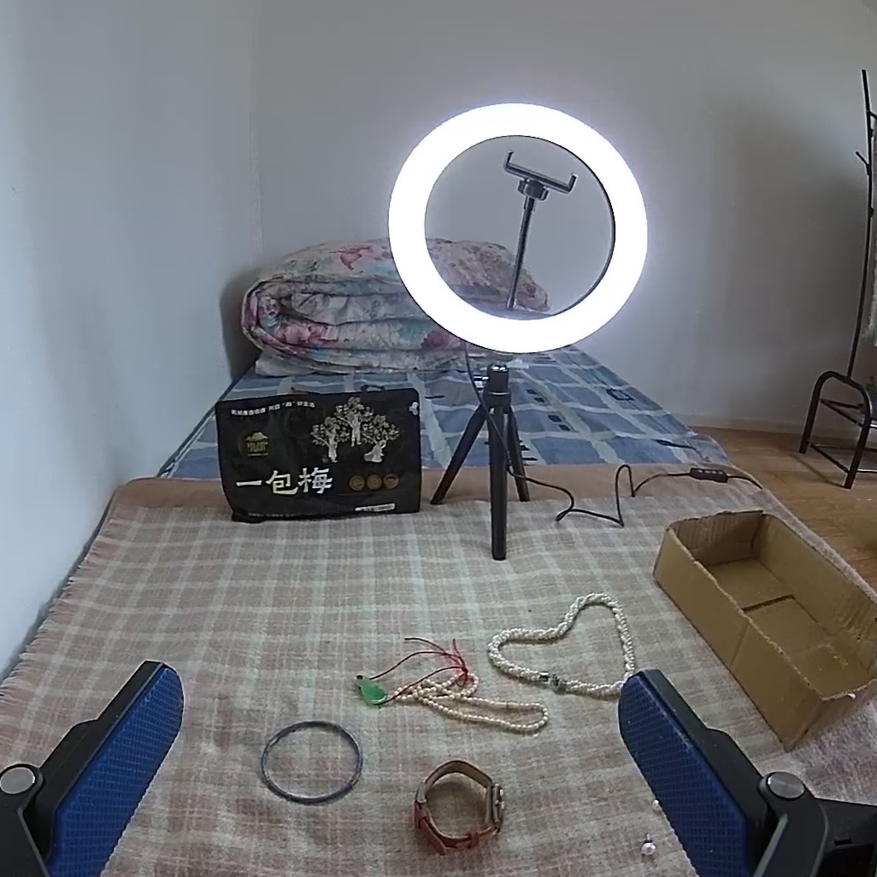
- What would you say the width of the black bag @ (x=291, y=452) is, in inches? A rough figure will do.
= 6
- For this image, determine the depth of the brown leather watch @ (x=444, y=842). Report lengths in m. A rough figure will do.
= 0.28
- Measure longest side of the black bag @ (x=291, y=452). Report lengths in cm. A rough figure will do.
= 24
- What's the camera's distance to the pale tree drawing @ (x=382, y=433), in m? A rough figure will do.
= 0.60
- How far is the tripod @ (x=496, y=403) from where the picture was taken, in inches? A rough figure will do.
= 22
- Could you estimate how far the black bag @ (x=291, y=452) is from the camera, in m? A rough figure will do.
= 0.60
